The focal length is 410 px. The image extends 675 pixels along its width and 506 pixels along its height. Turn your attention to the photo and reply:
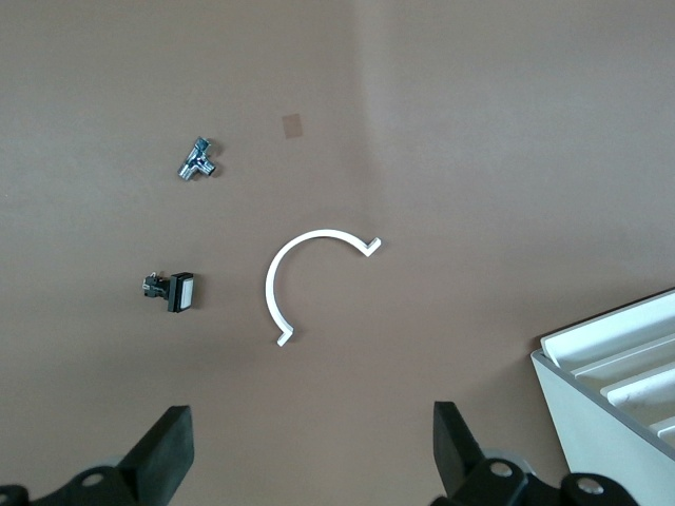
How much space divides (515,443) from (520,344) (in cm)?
15.4

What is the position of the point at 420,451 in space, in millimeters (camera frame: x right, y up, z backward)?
(118, -289, -606)

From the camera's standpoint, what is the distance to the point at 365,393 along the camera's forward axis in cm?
59.1

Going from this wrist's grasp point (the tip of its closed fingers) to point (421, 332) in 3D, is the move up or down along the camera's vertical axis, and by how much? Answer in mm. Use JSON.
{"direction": "down", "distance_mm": 45}

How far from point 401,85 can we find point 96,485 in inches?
21.26

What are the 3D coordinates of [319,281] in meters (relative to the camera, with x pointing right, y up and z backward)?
(-0.030, -0.034, -0.569)

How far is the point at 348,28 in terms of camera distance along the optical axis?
20.76 inches

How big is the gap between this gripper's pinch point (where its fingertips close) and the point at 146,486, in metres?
0.066

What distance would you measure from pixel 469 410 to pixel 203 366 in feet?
1.289

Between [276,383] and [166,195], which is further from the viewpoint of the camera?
[276,383]

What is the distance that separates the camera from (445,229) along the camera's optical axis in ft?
1.850

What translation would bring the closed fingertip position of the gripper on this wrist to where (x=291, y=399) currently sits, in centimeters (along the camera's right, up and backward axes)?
(-6.1, -14.2, -42.5)

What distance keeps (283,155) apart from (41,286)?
1.244 feet

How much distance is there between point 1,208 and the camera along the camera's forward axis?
1.785 ft

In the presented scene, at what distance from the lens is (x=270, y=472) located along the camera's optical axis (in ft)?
1.978

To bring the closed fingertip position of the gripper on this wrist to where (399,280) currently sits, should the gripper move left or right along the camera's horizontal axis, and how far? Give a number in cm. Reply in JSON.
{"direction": "right", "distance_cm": 9.2}

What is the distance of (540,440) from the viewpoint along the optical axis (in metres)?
0.608

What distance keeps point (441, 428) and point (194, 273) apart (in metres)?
0.488

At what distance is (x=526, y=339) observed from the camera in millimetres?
588

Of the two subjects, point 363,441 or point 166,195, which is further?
point 363,441

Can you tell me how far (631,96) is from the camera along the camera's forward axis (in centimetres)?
54.8

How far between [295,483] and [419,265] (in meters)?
0.373

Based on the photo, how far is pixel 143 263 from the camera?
559mm

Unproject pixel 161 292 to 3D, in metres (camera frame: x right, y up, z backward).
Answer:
(-0.239, -0.047, -0.545)
